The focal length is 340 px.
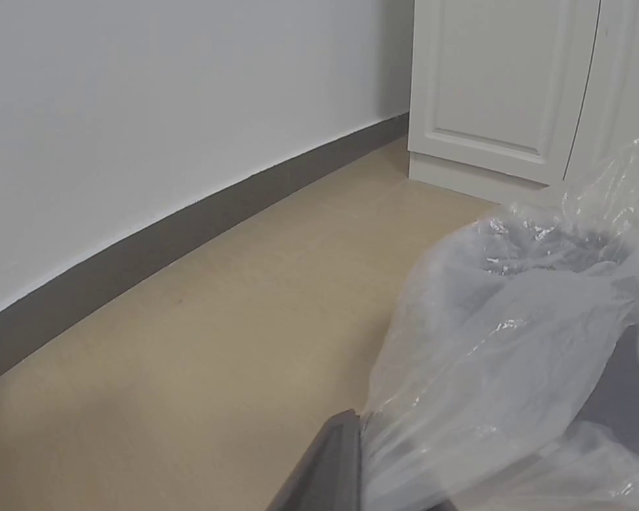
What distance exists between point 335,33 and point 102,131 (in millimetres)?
613

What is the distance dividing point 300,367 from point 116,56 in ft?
1.766

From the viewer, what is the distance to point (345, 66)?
84.9 centimetres

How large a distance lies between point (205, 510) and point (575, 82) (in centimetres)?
89.8

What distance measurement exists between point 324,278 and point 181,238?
297 mm

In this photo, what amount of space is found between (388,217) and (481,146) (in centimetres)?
28.2

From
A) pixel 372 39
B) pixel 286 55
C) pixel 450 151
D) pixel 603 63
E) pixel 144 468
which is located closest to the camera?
pixel 144 468

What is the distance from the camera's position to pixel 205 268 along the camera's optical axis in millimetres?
634

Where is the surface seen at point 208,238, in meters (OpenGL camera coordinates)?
(-0.235, 0.036, -0.704)

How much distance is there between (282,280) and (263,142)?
336mm

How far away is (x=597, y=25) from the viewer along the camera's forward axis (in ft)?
1.398

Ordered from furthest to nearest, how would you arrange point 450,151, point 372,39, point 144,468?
point 372,39
point 450,151
point 144,468

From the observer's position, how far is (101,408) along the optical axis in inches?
15.71

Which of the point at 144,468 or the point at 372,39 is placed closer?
the point at 144,468

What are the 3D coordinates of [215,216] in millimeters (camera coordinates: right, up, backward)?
(-220, 81, -703)

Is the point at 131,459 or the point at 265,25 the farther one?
the point at 265,25

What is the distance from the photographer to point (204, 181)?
0.658 metres

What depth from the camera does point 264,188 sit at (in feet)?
2.580

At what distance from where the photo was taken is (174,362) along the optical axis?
0.461 metres

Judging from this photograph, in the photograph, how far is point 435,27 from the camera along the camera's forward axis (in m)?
0.640

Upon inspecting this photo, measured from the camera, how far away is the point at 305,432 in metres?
0.368

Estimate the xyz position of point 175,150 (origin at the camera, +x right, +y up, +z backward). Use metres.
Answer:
(-0.265, 0.188, -0.584)

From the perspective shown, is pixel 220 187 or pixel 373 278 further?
pixel 220 187
